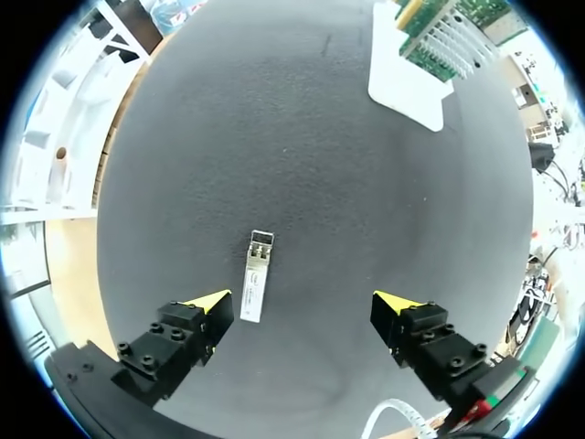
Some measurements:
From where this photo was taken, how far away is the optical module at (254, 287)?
12.1 centimetres
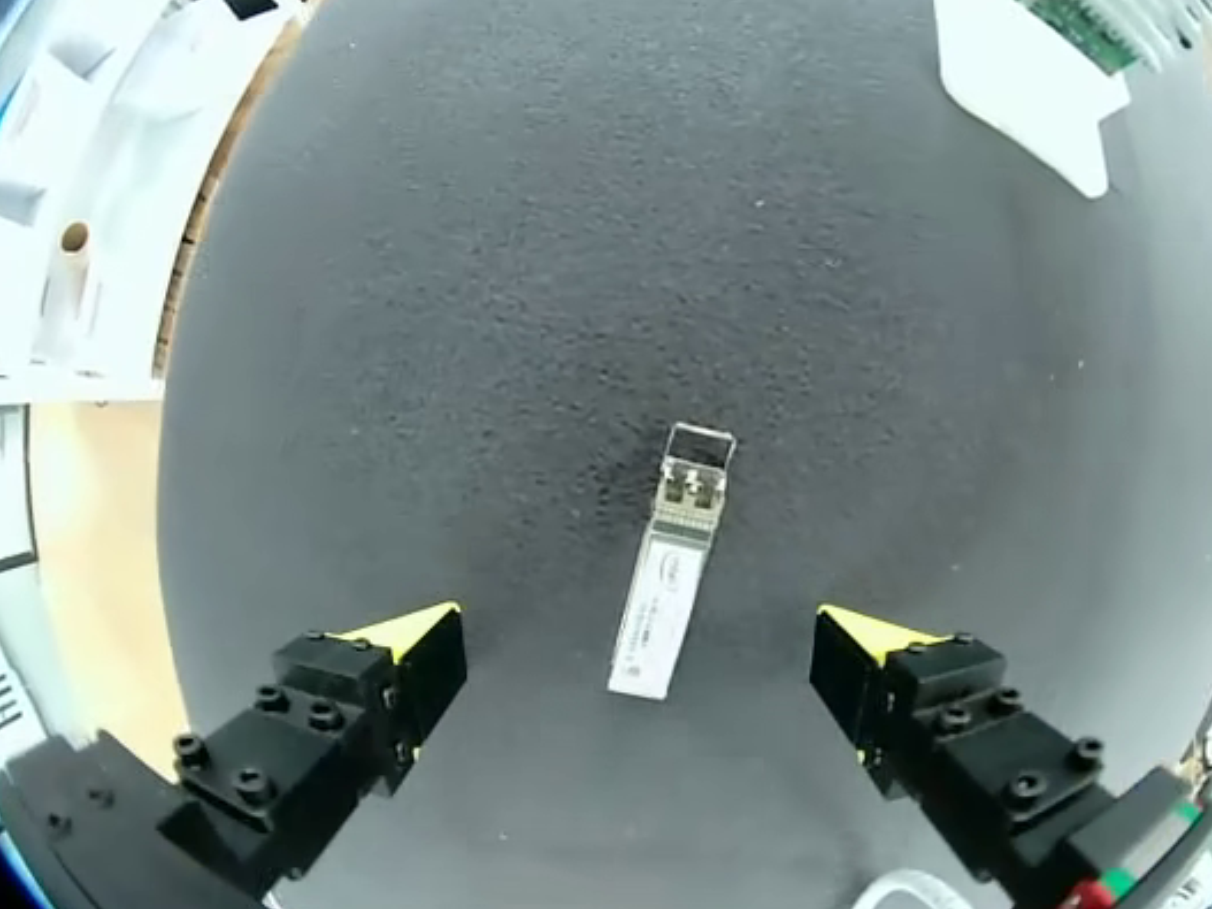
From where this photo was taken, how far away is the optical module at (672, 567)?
10.3 centimetres
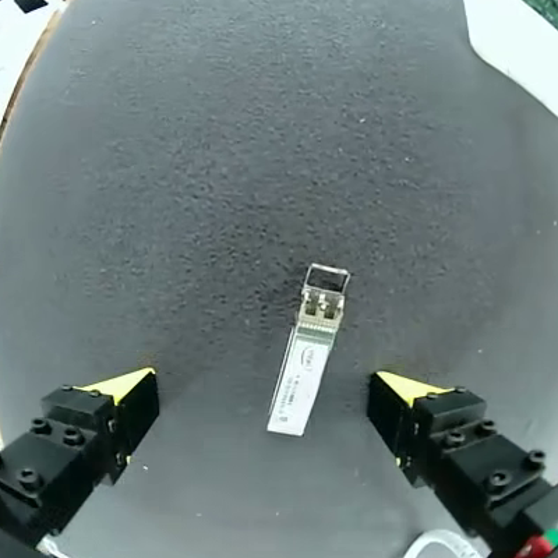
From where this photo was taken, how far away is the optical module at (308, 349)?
9.7 centimetres
